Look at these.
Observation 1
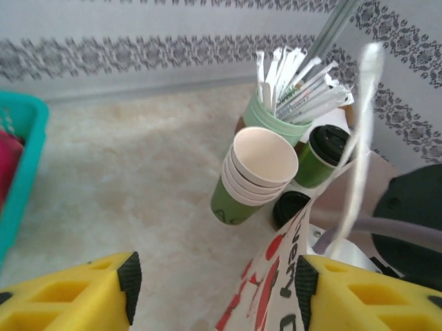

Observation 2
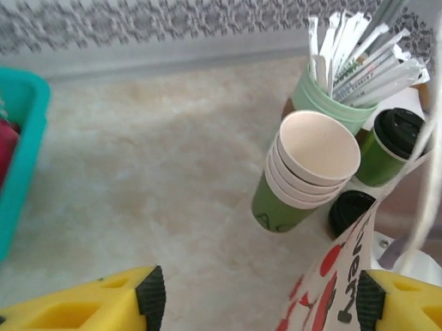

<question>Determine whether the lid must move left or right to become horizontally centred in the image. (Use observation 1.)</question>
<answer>Left.</answer>
